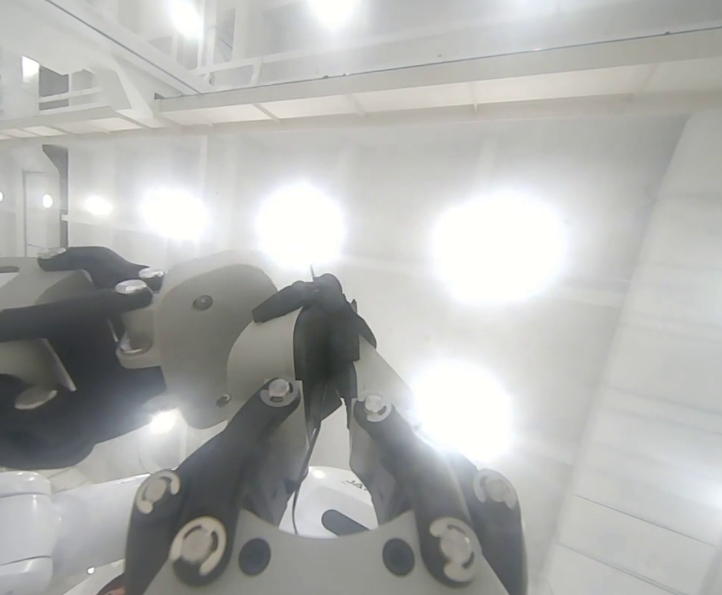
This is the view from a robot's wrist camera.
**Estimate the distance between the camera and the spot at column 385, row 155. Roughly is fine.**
2.7 meters

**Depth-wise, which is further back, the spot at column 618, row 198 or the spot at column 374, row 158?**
the spot at column 374, row 158

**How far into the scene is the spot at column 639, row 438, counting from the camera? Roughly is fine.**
1.9 meters

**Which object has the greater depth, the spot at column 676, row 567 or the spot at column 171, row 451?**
the spot at column 171, row 451

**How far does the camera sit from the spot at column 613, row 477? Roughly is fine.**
2.0 meters

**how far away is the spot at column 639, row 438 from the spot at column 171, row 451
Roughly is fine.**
4.0 meters

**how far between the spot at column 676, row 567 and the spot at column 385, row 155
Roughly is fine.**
3.1 meters

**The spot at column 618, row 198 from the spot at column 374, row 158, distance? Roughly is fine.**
1.6 meters

